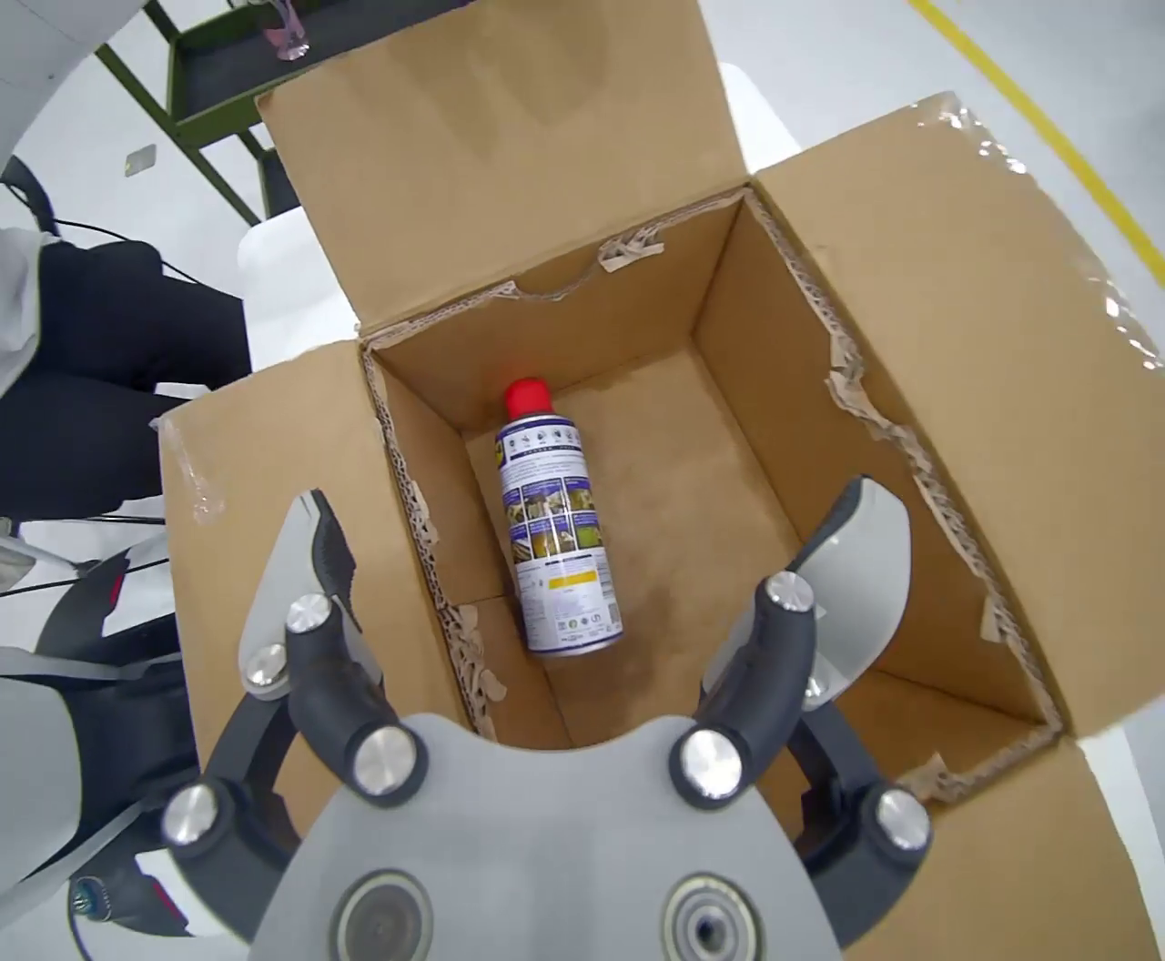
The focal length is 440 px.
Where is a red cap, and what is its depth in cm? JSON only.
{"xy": [528, 397], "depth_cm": 32.5}
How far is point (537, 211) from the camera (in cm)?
22.0
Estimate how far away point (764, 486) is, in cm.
34.0
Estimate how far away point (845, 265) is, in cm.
20.4
